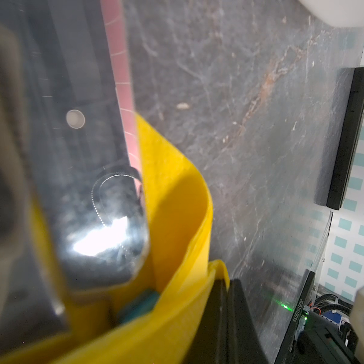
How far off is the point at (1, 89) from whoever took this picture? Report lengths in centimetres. 3.6 centimetres
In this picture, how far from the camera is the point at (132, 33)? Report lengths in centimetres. 4.6 centimetres
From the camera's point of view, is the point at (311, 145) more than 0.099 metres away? yes
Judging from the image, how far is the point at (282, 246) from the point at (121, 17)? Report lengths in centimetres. 18.8 centimetres
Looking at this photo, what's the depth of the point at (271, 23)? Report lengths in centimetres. 8.1 centimetres
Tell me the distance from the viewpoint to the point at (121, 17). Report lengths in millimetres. 44 millimetres
